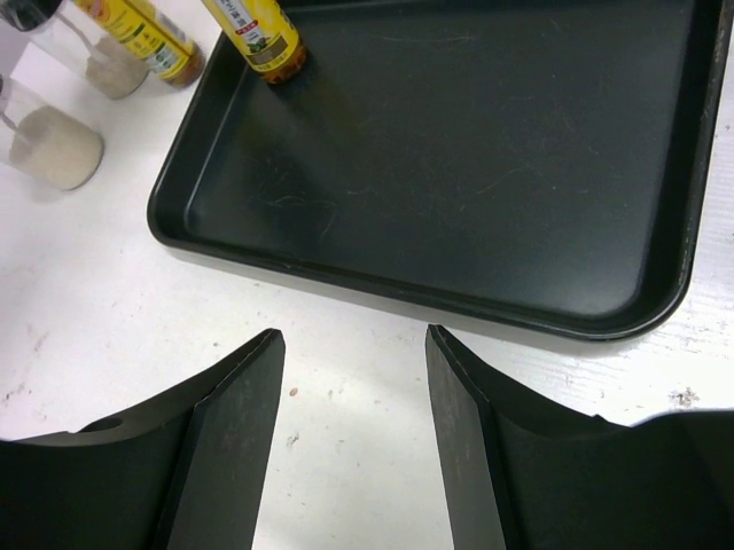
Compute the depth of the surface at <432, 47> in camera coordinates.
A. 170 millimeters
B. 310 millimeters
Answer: B
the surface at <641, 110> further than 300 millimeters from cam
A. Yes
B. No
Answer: B
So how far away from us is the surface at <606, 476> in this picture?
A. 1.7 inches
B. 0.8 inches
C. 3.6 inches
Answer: A
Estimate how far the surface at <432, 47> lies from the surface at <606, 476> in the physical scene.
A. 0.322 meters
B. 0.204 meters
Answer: A
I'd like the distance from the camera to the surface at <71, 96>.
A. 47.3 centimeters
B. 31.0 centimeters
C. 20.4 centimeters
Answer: A
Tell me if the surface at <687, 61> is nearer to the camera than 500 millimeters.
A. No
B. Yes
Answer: B
